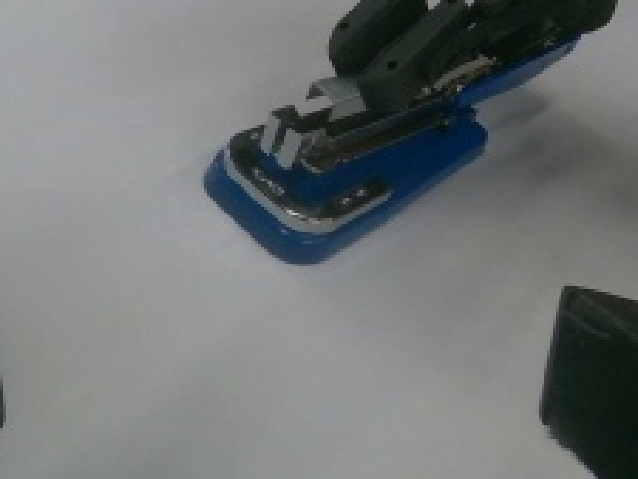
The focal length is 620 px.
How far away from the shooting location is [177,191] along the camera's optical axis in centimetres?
22.6

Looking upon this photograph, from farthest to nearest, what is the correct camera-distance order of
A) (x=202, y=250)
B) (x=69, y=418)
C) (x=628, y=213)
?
(x=628, y=213) > (x=202, y=250) > (x=69, y=418)

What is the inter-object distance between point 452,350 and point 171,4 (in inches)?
9.02

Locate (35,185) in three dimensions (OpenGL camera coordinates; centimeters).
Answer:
(-10.0, 2.0, -20.6)

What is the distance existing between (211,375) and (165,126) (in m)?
0.119

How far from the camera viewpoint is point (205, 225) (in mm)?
218

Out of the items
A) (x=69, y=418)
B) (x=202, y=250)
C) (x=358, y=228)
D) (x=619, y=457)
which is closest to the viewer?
(x=619, y=457)

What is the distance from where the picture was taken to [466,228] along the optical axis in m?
0.262

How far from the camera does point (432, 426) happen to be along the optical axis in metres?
0.189

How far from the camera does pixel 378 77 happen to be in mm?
208

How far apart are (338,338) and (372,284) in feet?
0.098

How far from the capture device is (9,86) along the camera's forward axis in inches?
9.41

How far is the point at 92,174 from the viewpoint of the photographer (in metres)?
0.219

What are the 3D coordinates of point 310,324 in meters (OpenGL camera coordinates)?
(-0.003, -0.028, -0.202)

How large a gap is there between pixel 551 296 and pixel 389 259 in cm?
6.4

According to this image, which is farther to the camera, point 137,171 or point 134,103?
point 134,103

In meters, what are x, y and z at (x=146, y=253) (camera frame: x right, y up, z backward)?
(-0.058, -0.005, -0.200)

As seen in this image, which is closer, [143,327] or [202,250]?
[143,327]

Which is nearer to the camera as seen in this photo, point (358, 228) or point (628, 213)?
point (358, 228)

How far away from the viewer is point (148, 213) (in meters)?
0.213

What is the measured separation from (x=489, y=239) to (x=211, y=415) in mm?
143

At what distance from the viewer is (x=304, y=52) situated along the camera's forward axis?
325 millimetres

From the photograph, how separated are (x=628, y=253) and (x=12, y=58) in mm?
274
